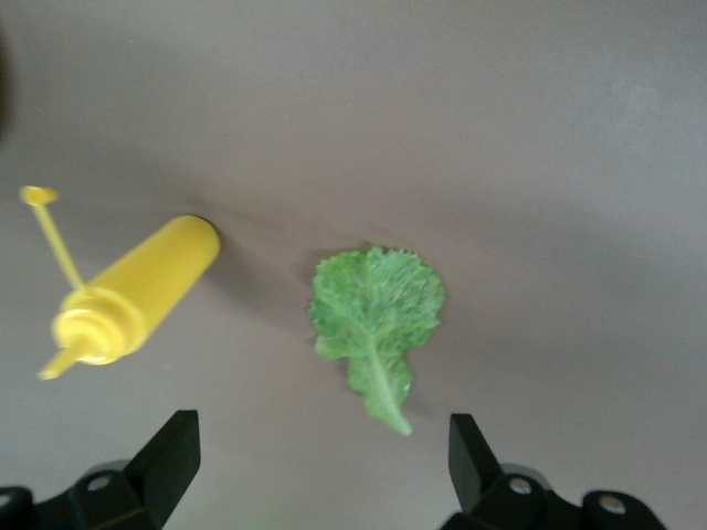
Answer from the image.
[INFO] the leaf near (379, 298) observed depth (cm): 35.8
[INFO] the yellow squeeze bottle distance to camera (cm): 23.6
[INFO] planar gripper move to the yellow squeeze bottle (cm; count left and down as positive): 12.4, -2.5
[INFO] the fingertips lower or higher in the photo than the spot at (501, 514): higher
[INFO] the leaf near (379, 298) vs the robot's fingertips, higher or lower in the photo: higher
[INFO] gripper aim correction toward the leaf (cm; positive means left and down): -3.2, -1.1
